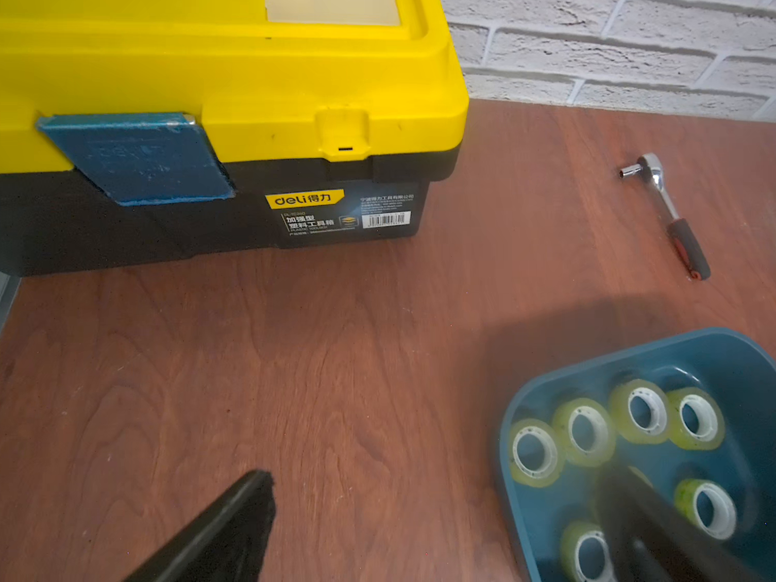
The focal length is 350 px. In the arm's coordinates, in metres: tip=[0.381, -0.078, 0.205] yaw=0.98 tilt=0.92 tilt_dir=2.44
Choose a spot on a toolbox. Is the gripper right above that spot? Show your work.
Toolbox: at (219, 70)
Spot straight below the gripper: (402, 464)
Offset right in the image ≈ -0.103 m
Offset up in the image ≈ 0.160 m
Image right, in the arm's axes = (cos(yaw), sin(yaw)) = (cos(0.98), sin(0.98)) = (0.557, 0.830)
Image up, in the arm's axes = (-sin(yaw), cos(yaw)) = (-0.830, 0.557)
Move = offset right · image right + offset up · image up = -0.103 · (0.557, 0.830) + 0.160 · (-0.830, 0.557) = (-0.190, 0.004) m
Target = tip + move = (0.381, -0.078) + (-0.190, 0.004) = (0.191, -0.074) m
Length of the move = √((-0.190)² + 0.004²) = 0.190 m
Lined up (within 0.02 m)? 0.190 ≥ 0.02, so no
